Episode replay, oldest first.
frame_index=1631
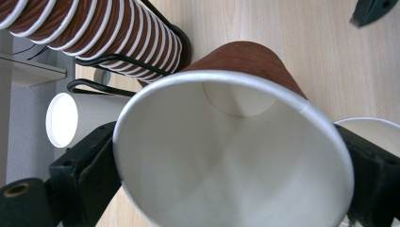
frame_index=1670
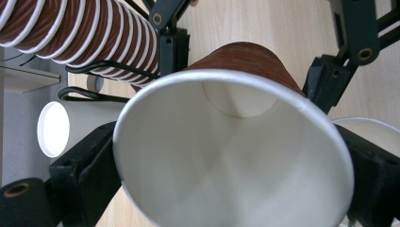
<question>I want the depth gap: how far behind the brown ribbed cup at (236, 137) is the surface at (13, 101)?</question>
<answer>162.0 cm</answer>
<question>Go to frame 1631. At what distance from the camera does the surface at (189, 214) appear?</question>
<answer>8.8 cm</answer>
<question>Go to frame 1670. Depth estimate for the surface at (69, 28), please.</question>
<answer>17.0 cm</answer>
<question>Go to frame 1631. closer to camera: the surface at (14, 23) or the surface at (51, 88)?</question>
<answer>The surface at (14, 23)</answer>
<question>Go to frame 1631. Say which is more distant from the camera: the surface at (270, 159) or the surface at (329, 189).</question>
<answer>The surface at (270, 159)</answer>
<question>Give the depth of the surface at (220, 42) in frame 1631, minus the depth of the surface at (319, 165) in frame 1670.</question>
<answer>21.2 cm</answer>
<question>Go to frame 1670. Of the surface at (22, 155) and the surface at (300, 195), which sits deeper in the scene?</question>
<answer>The surface at (22, 155)</answer>
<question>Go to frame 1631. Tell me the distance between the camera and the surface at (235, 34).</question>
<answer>27.9 cm</answer>
